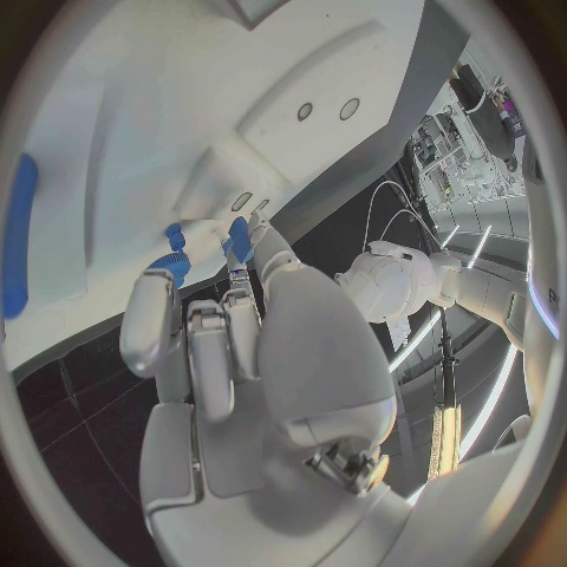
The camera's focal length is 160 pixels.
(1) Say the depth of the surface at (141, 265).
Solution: Close to 12.0 centimeters.
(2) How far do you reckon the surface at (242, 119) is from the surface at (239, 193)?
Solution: Around 5.8 centimeters.
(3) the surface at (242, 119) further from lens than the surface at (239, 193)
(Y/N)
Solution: N
